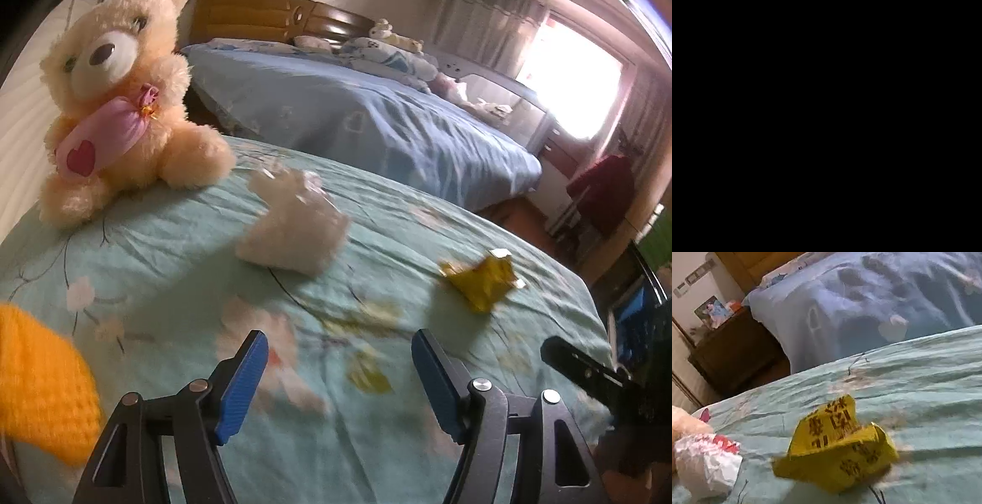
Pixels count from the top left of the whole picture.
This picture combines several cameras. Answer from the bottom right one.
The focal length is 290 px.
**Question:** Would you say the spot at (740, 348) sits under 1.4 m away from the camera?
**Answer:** no

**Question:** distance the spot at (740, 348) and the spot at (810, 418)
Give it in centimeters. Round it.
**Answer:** 195

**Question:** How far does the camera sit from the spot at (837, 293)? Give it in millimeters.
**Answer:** 424

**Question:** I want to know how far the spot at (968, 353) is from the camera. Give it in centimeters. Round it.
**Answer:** 21

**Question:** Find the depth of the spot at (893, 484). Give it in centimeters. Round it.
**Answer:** 15

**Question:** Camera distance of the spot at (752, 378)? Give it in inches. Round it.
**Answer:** 82

